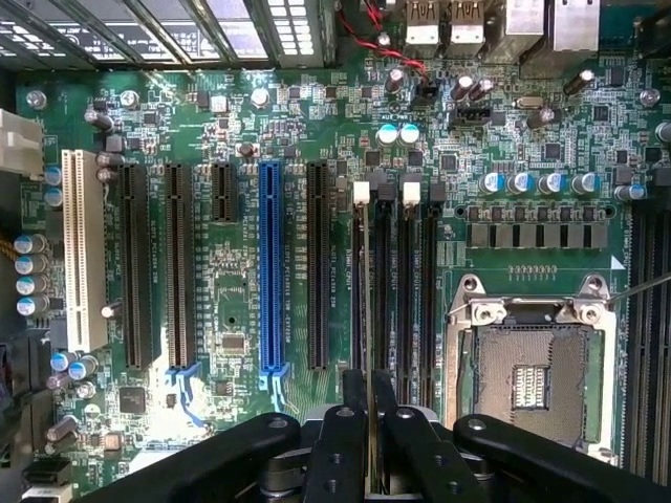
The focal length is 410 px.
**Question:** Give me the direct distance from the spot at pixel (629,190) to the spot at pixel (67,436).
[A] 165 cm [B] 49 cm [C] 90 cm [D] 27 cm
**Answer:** D

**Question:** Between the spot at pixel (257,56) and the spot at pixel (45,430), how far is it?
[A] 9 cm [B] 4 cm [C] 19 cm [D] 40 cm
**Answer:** C

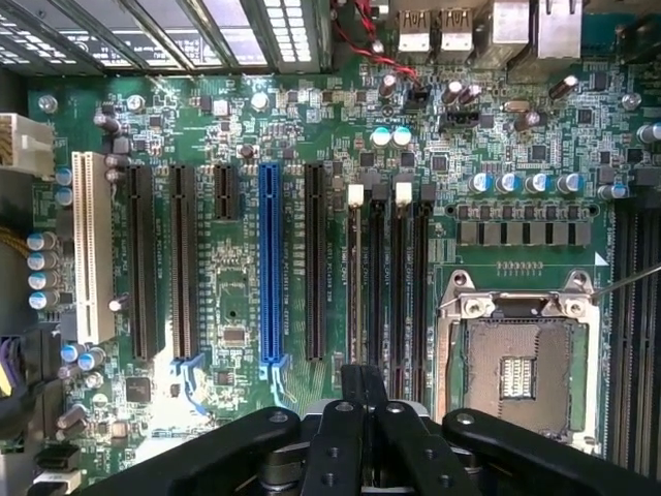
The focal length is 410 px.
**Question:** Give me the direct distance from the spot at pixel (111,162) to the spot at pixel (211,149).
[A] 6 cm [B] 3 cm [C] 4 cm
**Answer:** C

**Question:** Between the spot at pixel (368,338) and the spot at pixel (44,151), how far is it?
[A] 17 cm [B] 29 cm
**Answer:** A

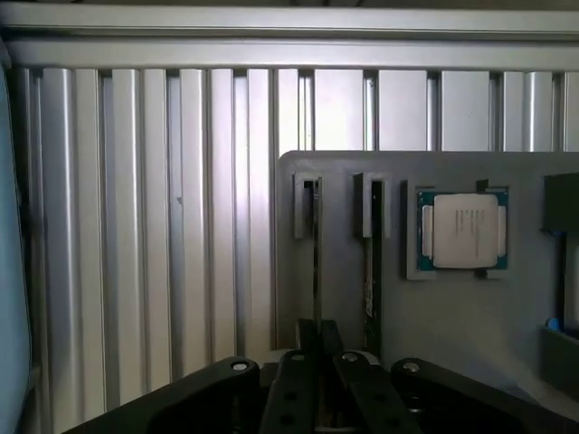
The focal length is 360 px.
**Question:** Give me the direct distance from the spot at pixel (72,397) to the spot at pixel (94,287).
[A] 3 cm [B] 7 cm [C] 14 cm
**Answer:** B

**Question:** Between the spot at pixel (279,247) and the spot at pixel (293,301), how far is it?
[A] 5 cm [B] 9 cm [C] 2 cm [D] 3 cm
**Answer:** D

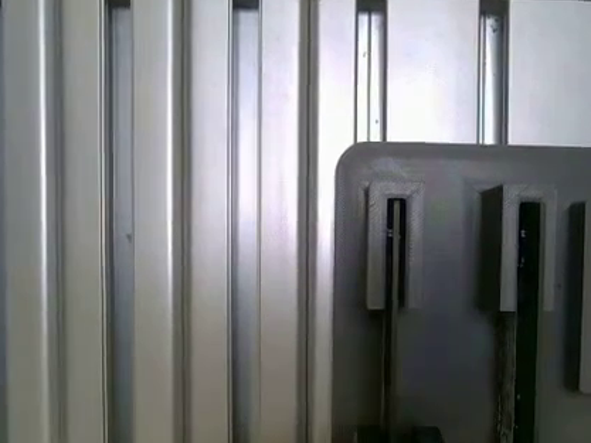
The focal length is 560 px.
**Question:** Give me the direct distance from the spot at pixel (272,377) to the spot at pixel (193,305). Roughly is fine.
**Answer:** 3 cm.

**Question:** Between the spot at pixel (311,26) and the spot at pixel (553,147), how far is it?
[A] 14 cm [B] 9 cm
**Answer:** B

